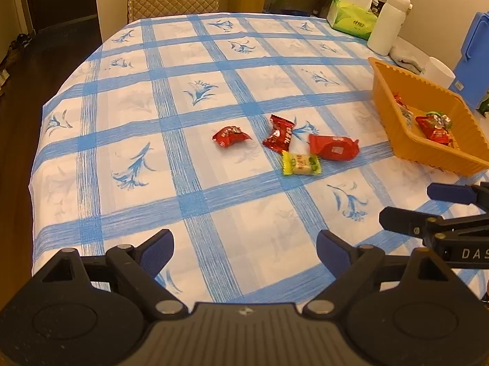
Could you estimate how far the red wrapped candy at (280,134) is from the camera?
31.5 cm

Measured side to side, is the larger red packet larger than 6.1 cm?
no

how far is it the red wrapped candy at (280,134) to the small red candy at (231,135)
6.1 cm

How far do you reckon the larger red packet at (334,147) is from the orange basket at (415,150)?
14.0 cm

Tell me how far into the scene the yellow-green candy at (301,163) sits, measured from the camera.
29.7 cm

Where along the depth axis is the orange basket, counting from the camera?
32.1 cm

